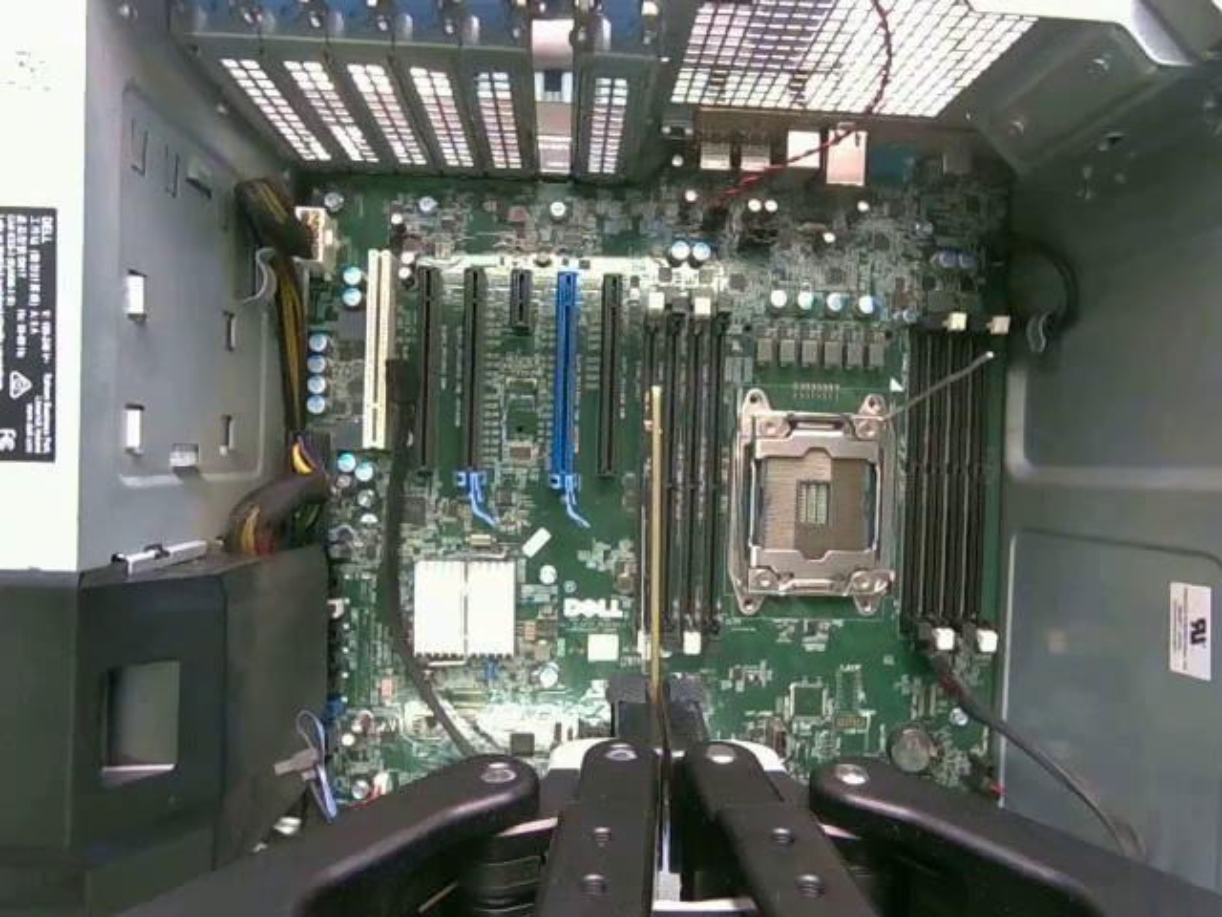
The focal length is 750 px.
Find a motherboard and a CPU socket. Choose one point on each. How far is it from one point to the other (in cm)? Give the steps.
Motherboard: pixel (753, 333), depth: about 34.5 cm
CPU socket: pixel (812, 476), depth: about 34.5 cm
Gap in the image plane: about 7.1 cm
Depth gap = 34.5 - 34.5 = 0.0 cm
Total distance = sqrt(gap in the image plane^2 + depth gap^2) = sqrt(7.1^2 + 0.0^2) = 7.1 cm
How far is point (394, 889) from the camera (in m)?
0.085
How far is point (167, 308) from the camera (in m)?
0.231
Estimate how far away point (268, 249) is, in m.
0.285
